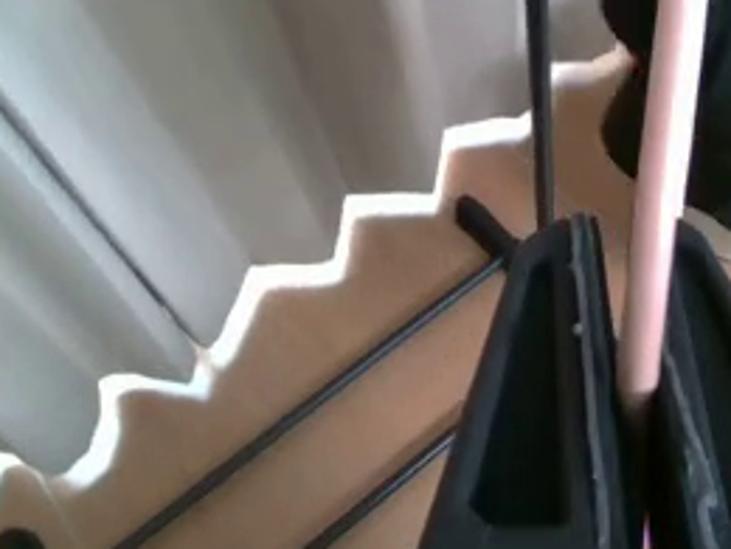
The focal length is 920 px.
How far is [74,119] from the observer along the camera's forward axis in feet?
3.37

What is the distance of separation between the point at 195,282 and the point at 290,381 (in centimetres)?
20.4

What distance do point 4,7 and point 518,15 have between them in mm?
748

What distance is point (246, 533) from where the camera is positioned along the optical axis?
1294 mm

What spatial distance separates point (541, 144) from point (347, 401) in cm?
50.8

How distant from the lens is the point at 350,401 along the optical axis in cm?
136.6

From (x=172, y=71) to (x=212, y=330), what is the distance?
45.3cm

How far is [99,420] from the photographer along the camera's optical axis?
1418 mm

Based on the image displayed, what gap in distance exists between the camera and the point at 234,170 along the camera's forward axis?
4.072 ft

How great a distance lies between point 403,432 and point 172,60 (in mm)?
586

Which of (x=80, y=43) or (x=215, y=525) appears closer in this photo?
(x=80, y=43)

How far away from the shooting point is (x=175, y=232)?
1242 millimetres

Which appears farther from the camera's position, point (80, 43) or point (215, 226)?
point (215, 226)

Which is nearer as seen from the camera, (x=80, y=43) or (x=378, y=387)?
(x=80, y=43)

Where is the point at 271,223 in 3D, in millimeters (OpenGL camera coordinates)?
(-127, 73, -1358)

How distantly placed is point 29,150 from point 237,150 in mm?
272

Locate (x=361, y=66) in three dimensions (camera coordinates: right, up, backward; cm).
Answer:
(-0.1, 27.8, -125.2)

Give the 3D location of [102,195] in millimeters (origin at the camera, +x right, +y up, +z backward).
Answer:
(-290, 90, -1116)

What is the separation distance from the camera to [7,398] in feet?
4.04

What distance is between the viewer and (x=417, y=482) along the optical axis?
127.5 cm

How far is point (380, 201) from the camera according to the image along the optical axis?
1.50m
